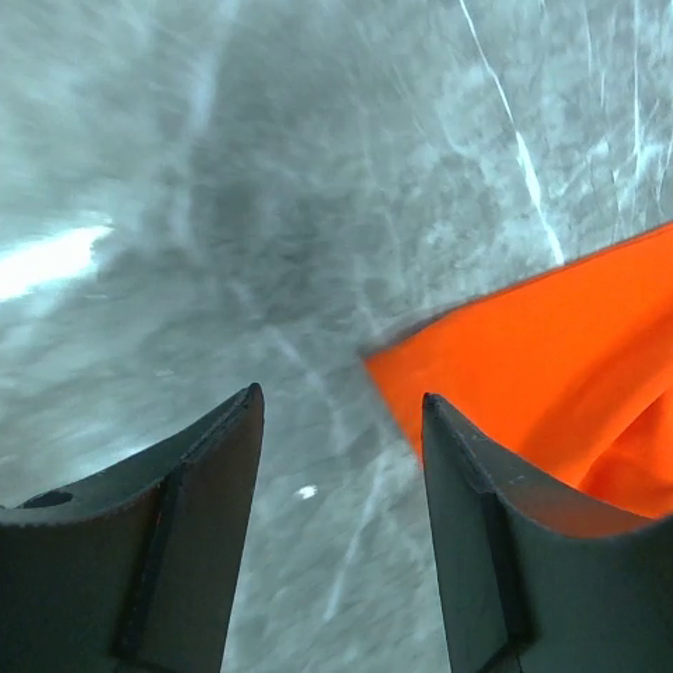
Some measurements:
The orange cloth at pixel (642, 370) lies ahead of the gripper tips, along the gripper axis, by 7.5 cm.
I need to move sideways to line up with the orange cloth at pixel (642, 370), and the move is 13.9 cm right.
